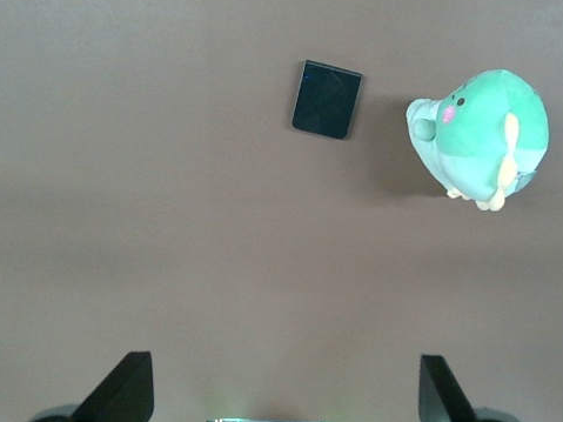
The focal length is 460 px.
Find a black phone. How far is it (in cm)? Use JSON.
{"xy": [329, 89], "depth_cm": 56.1}
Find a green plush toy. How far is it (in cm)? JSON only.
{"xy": [480, 139], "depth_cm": 41.5}
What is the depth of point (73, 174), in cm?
59.5
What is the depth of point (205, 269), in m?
0.63
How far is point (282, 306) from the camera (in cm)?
64.7
